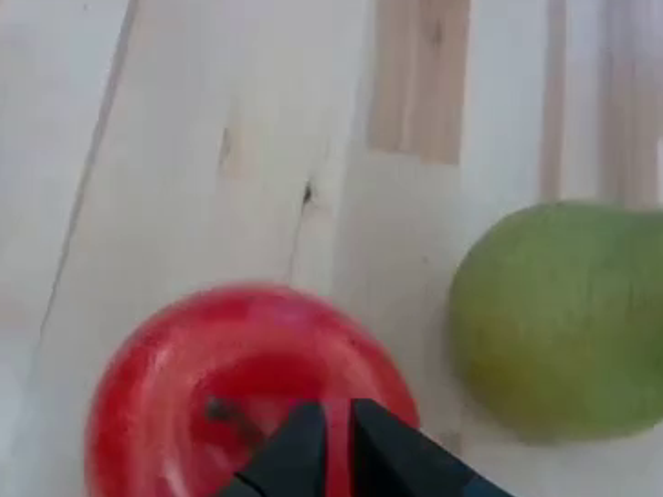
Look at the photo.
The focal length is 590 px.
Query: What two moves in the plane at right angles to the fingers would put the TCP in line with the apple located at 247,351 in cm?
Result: Left 1.7 cm, up 0.7 cm.
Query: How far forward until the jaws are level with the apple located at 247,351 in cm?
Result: Roughly 2.0 cm.
